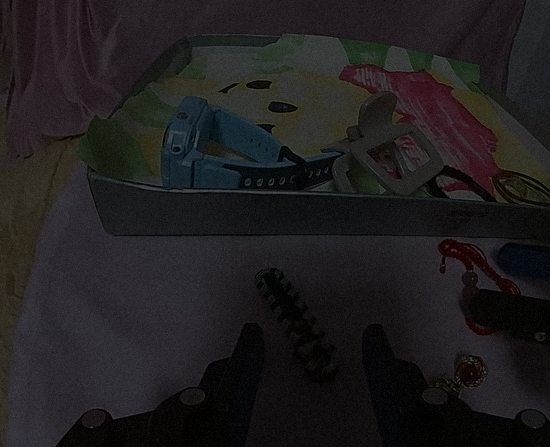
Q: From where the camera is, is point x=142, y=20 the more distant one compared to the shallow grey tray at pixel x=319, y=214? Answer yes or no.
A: Yes.
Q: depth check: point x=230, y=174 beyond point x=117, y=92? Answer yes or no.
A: No.
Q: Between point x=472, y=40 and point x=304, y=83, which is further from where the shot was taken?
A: Point x=472, y=40.
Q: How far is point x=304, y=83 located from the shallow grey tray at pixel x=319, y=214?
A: 19.4 cm.
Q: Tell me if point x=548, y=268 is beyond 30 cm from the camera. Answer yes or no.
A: No.
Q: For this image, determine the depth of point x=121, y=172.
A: 15.9 cm.
